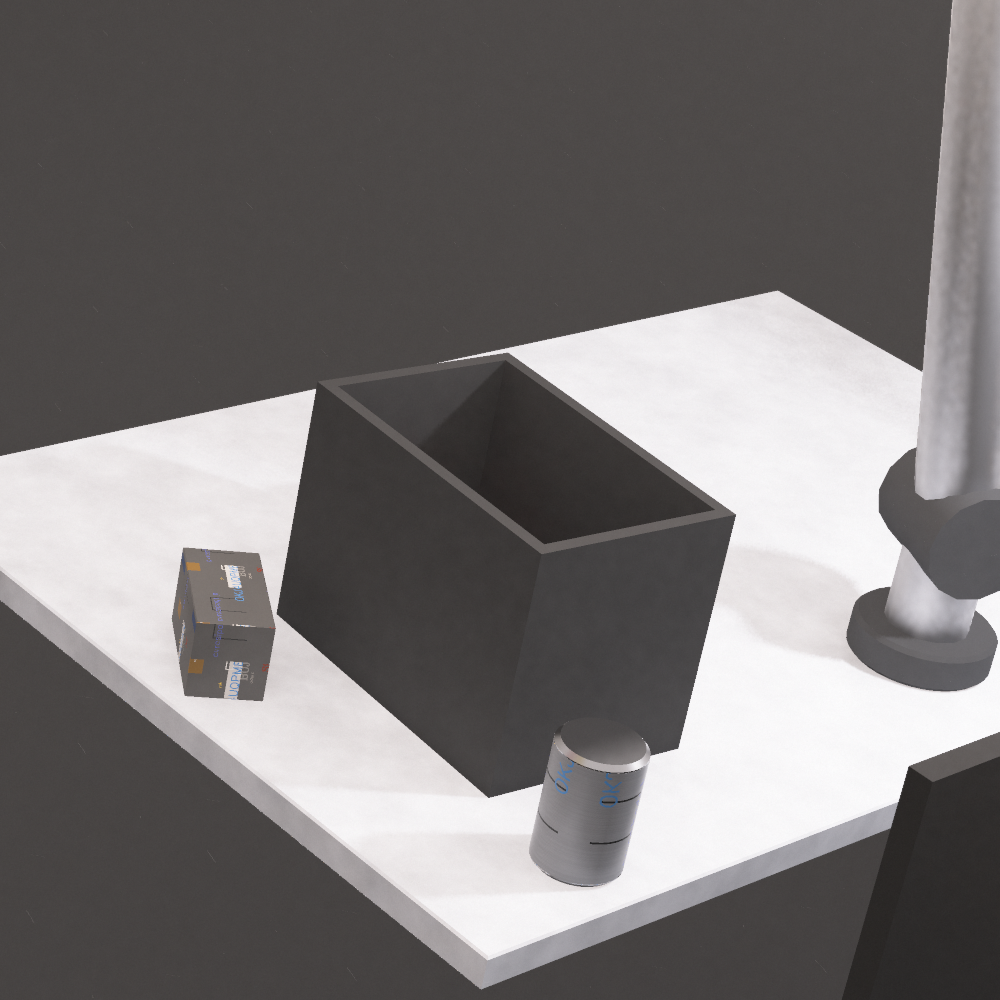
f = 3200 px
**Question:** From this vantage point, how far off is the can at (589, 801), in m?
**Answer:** 2.38

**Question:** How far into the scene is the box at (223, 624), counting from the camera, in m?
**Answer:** 2.54

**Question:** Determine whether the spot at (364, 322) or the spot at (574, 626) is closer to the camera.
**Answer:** spot at (574, 626)

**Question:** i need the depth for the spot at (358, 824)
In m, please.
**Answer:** 2.44

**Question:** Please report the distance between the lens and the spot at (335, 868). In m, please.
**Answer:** 2.43

